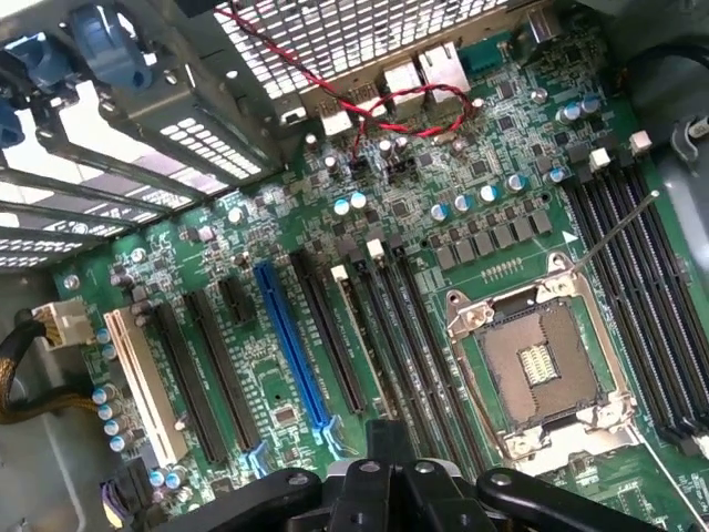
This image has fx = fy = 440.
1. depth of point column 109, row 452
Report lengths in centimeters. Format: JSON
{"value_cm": 24}
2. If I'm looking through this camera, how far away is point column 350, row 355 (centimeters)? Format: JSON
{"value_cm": 23}
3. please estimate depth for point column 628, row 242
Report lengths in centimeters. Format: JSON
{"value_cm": 22}
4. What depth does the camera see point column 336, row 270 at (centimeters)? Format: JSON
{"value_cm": 21}
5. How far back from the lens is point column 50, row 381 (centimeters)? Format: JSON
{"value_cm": 23}
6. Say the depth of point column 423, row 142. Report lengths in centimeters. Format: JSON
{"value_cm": 23}
